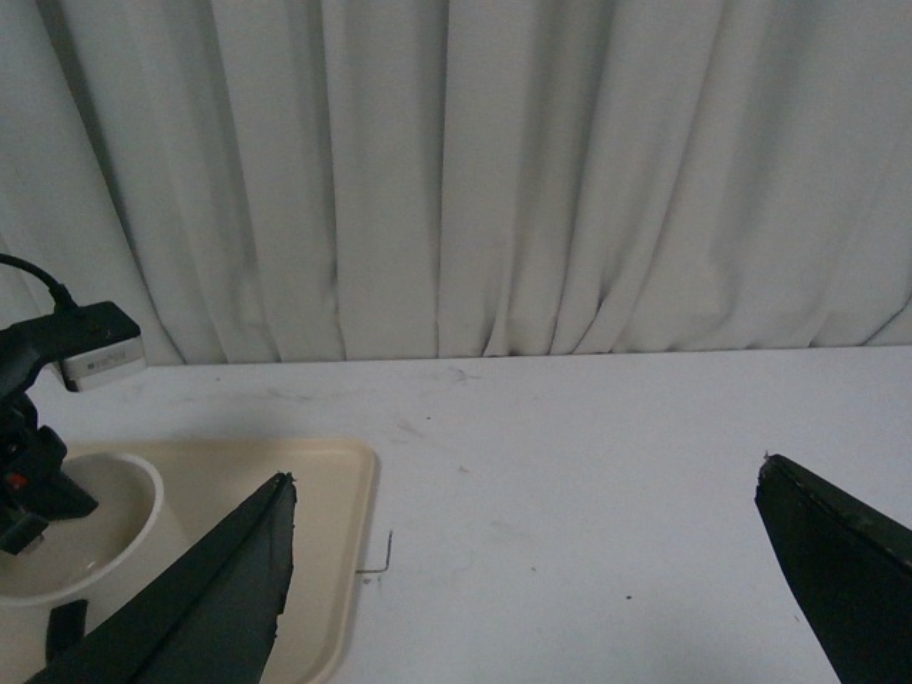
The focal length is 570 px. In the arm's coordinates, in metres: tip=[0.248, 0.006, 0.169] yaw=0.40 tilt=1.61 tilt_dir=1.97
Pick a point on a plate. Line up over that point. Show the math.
Plate: at (335, 499)
Spot straight below the gripper: below the image
Gap right in the image ≈ -0.109 m
Gap up in the image ≈ 0.260 m
Image right, in the arm's axes = (cos(yaw), sin(yaw)) = (cos(0.40), sin(0.40)) = (0.921, 0.389)
Image up, in the arm's axes = (-sin(yaw), cos(yaw)) = (-0.389, 0.921)
Move = gap right * image right + gap up * image up = -0.109 * (0.921, 0.389) + 0.260 * (-0.389, 0.921) = (-0.202, 0.197) m
New position = tip + move = (0.248, 0.006) + (-0.202, 0.197) = (0.046, 0.203) m
Distance to move = sqrt((-0.202)^2 + 0.197^2) = 0.282 m
Already lined up (within 0.02 m)? 0.282 >= 0.02, so no
